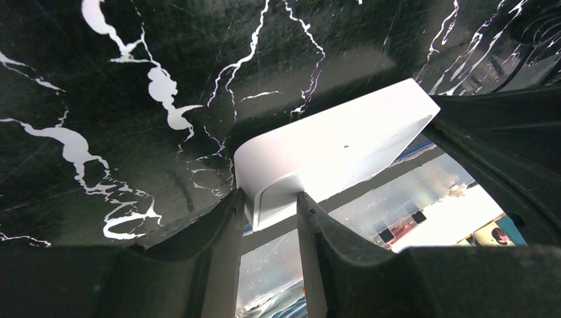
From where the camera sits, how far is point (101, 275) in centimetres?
3.1

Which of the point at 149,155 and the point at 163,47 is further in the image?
the point at 149,155

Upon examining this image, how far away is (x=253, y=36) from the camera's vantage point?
0.294 ft

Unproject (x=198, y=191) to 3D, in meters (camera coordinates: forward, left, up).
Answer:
(0.146, 0.039, -0.015)

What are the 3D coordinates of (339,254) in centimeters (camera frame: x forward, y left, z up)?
(6.7, -1.5, -2.2)

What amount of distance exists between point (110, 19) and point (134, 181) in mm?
68

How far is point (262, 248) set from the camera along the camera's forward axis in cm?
28.7

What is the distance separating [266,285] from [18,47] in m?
0.49

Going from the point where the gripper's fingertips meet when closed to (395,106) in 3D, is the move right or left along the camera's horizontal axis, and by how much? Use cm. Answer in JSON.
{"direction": "right", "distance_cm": 6.0}

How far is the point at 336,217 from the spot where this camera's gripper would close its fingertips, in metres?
0.20

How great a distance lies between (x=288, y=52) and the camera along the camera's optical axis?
0.10 metres

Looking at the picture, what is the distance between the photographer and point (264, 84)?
10.9 cm

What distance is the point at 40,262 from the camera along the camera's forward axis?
32 mm

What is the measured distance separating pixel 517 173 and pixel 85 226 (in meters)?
0.20

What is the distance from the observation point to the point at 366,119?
132 millimetres

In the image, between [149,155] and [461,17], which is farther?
[461,17]

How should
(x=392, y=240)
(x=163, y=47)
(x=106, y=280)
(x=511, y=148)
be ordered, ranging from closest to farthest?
1. (x=106, y=280)
2. (x=163, y=47)
3. (x=511, y=148)
4. (x=392, y=240)

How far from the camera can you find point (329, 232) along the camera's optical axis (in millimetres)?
88

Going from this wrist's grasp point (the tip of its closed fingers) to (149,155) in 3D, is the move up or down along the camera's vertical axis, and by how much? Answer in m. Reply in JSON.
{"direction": "up", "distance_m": 0.020}

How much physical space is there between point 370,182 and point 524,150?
0.492 ft

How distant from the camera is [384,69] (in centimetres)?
14.0

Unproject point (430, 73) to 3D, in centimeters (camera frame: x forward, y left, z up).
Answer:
(16.7, -9.1, 5.2)

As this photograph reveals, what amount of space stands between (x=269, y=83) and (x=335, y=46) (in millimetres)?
29

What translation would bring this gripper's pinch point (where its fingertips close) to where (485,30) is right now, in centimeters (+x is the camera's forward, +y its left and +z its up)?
(0.8, -11.9, 9.1)

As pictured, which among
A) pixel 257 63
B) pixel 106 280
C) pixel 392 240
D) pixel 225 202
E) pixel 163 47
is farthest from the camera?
pixel 392 240

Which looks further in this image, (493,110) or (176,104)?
(493,110)

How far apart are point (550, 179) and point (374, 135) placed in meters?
0.08
